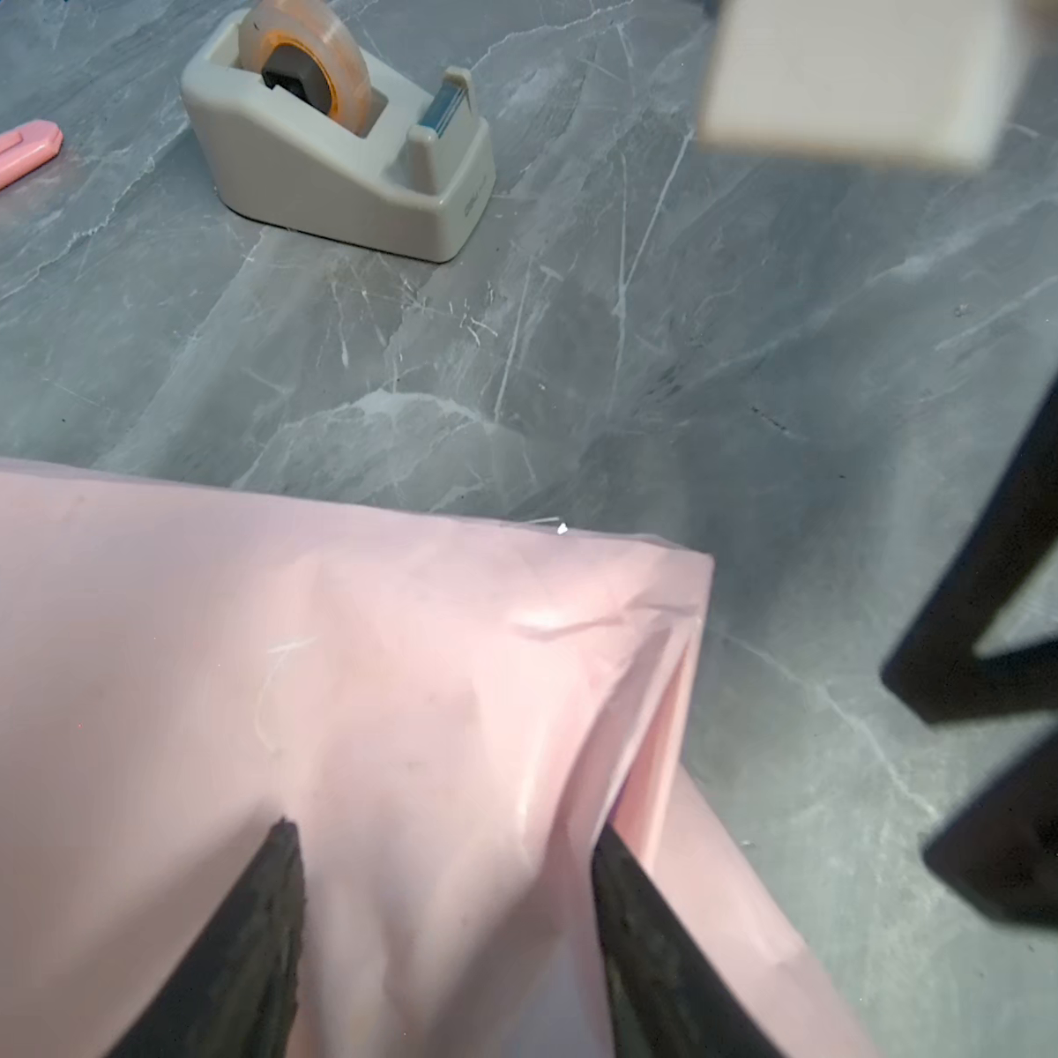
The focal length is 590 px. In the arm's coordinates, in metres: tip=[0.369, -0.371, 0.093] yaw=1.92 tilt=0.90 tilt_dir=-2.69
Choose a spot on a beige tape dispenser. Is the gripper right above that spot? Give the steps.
Beige tape dispenser: at (344, 156)
Going straight down, the gripper lands at: (438, 862)
Gap right in the image ≈ -0.038 m
Gap up in the image ≈ 0.214 m
Image right, in the arm's axes = (cos(yaw), sin(yaw)) = (cos(1.92), sin(1.92)) = (-0.342, 0.940)
Image up, in the arm's axes = (-sin(yaw), cos(yaw)) = (-0.940, -0.342)
Move = gap right * image right + gap up * image up = -0.038 * (-0.342, 0.940) + 0.214 * (-0.940, -0.342) = (-0.188, -0.109) m
Goal = tip + move = (0.369, -0.371) + (-0.188, -0.109) = (0.181, -0.480) m
Distance to move = sqrt((-0.188)^2 + (-0.109)^2) = 0.217 m
Lined up (within 0.02 m)? 0.217 >= 0.02, so no
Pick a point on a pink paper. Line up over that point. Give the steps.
Pink paper: at (20, 681)
Going straight down, the gripper lands at: (438, 862)
Gap right in the image ≈ -0.081 m
Gap up in the image ≈ 0.029 m
Image right, in the arm's axes = (cos(yaw), sin(yaw)) = (cos(1.92), sin(1.92)) = (-0.342, 0.940)
Image up, in the arm's axes = (-sin(yaw), cos(yaw)) = (-0.940, -0.342)
Move = gap right * image right + gap up * image up = -0.081 * (-0.342, 0.940) + 0.029 * (-0.940, -0.342) = (0.000, -0.086) m
Goal = tip + move = (0.369, -0.371) + (0.000, -0.086) = (0.369, -0.457) m
Distance to move = sqrt(0.000^2 + (-0.086)^2) = 0.086 m
Lined up before moving (within 0.02 m)? 0.086 >= 0.02, so no
